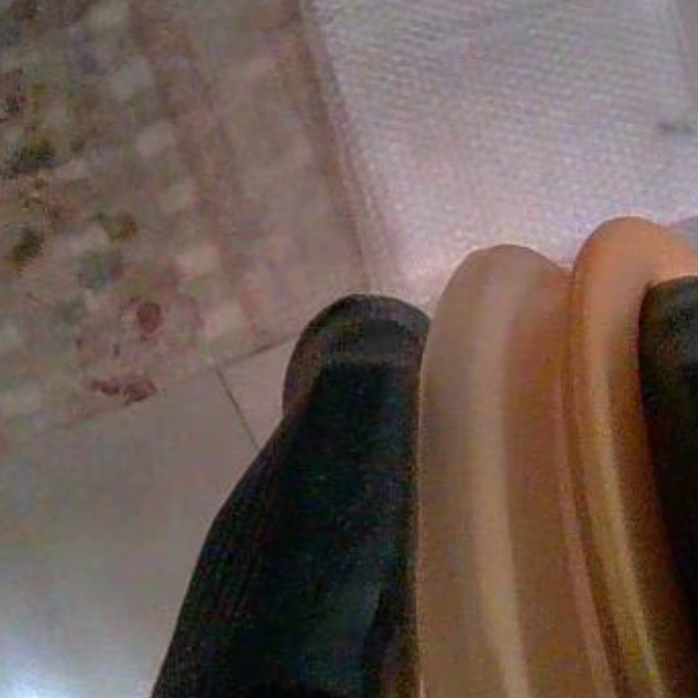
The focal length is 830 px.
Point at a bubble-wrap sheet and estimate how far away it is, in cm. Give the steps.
Pixel: (503, 66)
Opposite edges: (341, 122), (681, 19)
Size in the image = sqrt((681 - 341)^2 + (122 - 19)^2) = 355 px
Actual size ≈ 28.0 cm
Depth = focal length * actual size / size in the image = 830 * 28.0 / 355 = 65.5 cm
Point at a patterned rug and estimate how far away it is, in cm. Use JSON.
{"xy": [54, 168], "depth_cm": 65.7}
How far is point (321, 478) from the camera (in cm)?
6.3
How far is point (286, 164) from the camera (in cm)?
65.4
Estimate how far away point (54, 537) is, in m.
0.66
